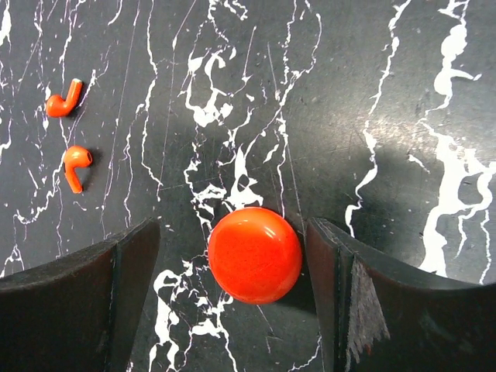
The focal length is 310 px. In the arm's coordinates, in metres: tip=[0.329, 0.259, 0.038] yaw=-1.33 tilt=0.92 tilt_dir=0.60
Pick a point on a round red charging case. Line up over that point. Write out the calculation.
Round red charging case: at (254, 254)
Spot straight below the gripper: (232, 222)
Gap right in the picture ~ 0.011 m
Gap up in the picture ~ -0.014 m
Picture right, in the arm's axes = (cos(yaw), sin(yaw)) = (cos(-1.33), sin(-1.33)) = (0.238, -0.971)
Picture up, in the arm's axes = (-sin(yaw), cos(yaw)) = (0.971, 0.238)
Move = gap right * picture right + gap up * picture up = 0.011 * (0.238, -0.971) + (-0.014) * (0.971, 0.238) = (-0.011, -0.014) m
Goal = tip + move = (0.329, 0.259) + (-0.011, -0.014) = (0.318, 0.245) m
Distance to move = sqrt((-0.011)**2 + (-0.014)**2) = 0.018 m
Lined up before moving (within 0.02 m)? 0.018 < 0.02, so yes
